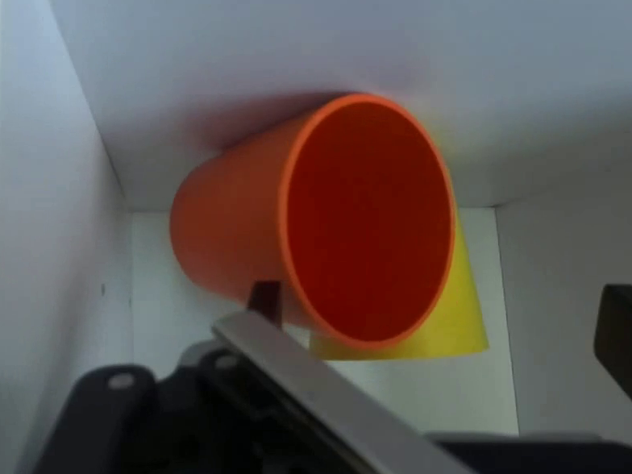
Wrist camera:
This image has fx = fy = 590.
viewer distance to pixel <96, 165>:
7.5 inches
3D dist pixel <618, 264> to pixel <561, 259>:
1.7 inches
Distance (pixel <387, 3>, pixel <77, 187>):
3.6 inches
